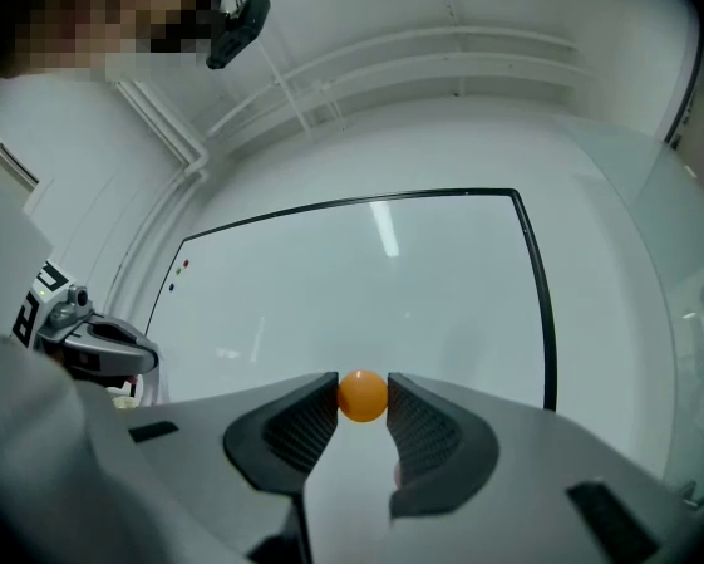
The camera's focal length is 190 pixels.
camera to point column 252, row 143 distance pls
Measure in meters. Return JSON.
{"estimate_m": 1.802}
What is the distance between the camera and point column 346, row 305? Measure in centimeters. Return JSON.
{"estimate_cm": 28.8}
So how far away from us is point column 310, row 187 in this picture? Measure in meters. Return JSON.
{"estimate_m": 1.017}
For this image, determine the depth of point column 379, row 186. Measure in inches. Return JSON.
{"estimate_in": 32.6}
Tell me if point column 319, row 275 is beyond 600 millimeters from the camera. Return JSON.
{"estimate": false}
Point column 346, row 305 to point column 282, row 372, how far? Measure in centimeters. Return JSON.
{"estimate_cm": 14.8}
